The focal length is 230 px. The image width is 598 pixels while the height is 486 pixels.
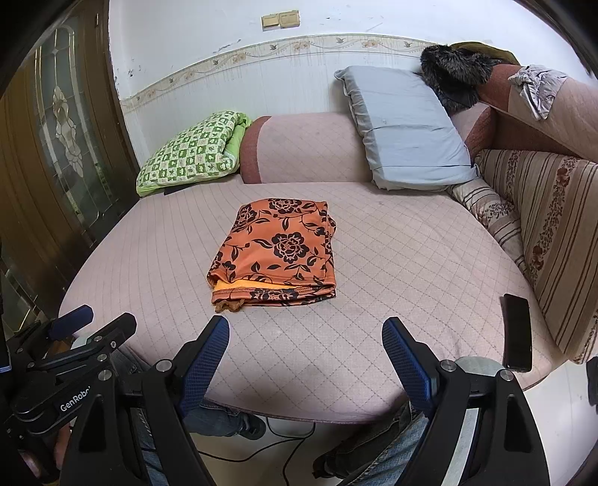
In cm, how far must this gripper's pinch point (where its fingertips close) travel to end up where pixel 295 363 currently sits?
23.7

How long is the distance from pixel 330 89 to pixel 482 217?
0.79 metres

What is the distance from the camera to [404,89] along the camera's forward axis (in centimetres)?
60.5

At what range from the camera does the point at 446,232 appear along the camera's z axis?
1.681 feet

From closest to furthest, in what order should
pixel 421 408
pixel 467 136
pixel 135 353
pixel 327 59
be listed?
1. pixel 421 408
2. pixel 135 353
3. pixel 467 136
4. pixel 327 59

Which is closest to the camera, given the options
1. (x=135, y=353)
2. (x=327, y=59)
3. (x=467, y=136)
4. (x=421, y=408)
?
(x=421, y=408)

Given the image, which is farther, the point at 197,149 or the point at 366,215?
the point at 197,149

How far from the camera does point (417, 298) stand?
0.39 m

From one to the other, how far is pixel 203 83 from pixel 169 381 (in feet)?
4.10

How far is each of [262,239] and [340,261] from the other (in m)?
0.17

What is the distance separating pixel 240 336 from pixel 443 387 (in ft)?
1.16

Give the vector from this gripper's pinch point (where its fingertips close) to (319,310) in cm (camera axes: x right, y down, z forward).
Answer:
(2.8, 6.2, 26.4)

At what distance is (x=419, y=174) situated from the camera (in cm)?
59.5

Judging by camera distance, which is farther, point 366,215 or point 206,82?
point 206,82

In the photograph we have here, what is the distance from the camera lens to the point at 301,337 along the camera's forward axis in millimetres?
360

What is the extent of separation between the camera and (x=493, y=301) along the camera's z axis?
0.34 m

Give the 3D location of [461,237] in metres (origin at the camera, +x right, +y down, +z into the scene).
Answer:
(0.406, -0.042, 0.490)

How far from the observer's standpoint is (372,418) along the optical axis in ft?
0.88

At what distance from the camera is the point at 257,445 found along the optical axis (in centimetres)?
48.3

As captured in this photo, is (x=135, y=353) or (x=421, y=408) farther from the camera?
(x=135, y=353)

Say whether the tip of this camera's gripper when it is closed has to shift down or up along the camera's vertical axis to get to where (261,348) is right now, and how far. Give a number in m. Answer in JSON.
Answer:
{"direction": "down", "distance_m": 0.116}

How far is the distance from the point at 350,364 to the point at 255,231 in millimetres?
314

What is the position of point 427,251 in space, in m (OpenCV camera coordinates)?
(0.285, -0.008, 0.473)

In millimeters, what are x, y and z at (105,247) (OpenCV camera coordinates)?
(-748, -26, 633)

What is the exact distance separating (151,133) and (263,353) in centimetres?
139.2

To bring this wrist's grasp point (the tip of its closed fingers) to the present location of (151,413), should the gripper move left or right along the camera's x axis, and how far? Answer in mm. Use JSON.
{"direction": "left", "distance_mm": 51}

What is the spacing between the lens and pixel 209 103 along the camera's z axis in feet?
2.95
